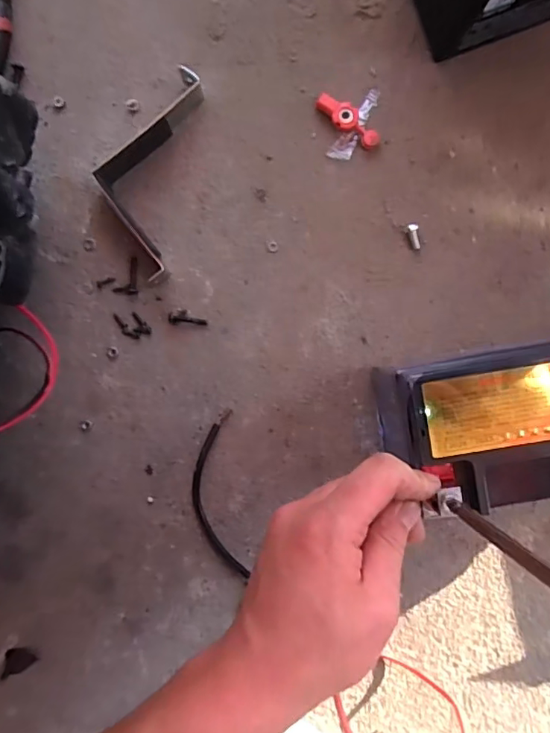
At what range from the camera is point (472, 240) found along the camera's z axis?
1.167 ft

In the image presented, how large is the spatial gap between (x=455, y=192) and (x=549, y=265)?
0.268ft

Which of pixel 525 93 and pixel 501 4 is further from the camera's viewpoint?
pixel 525 93

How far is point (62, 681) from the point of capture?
1.205ft

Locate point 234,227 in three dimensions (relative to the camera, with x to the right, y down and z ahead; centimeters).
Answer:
(-2.8, -9.5, 35.6)

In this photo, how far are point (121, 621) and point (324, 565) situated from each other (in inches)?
8.33

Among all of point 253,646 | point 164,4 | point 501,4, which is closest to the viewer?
point 253,646

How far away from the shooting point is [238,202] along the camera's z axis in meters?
0.354

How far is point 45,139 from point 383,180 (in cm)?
22.6

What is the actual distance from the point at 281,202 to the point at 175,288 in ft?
0.303

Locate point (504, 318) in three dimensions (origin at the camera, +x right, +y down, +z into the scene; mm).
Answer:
(158, -33, 359)

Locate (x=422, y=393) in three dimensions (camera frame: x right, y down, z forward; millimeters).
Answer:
(77, 14, 271)

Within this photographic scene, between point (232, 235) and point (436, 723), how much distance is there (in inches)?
14.72

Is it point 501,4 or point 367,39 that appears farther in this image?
point 367,39

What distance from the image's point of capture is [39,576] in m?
0.363

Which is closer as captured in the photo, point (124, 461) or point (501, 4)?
point (501, 4)

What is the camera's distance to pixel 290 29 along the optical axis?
0.343 meters

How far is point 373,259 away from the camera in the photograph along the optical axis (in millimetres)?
357

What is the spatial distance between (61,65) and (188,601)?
0.373m

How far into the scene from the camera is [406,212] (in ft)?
1.159

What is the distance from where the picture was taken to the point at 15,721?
0.371m

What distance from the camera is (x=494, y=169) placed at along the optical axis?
351 millimetres

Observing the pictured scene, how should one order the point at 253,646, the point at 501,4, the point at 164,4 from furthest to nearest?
the point at 164,4 → the point at 501,4 → the point at 253,646
